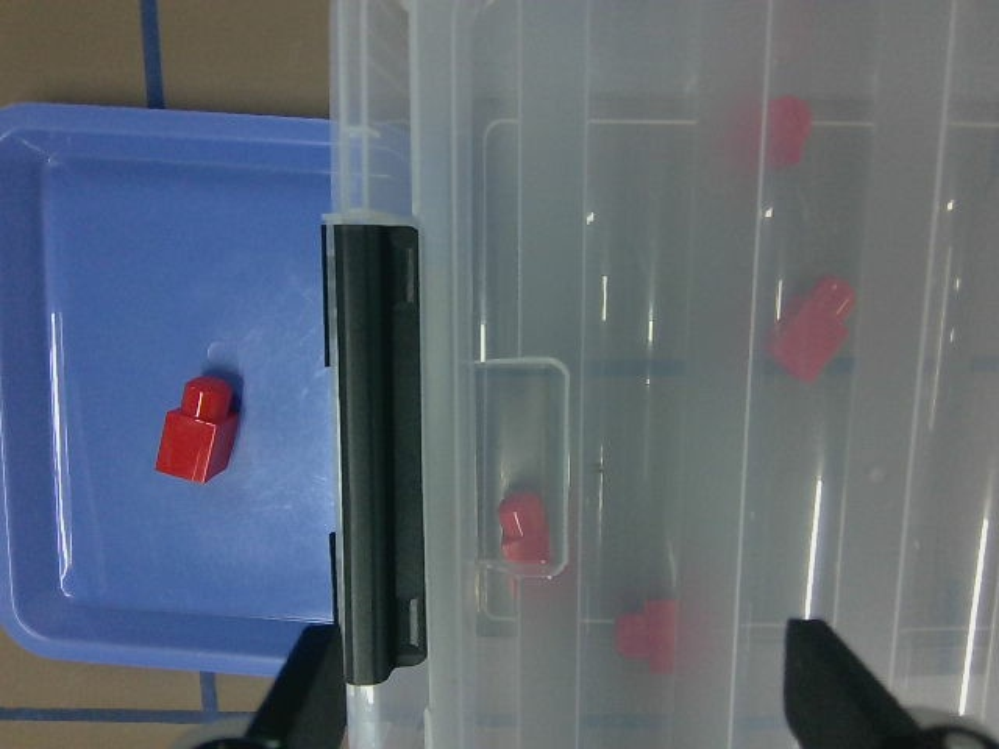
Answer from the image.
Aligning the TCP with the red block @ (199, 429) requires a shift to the left.
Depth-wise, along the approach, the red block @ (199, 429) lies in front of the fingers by twenty-six centimetres.
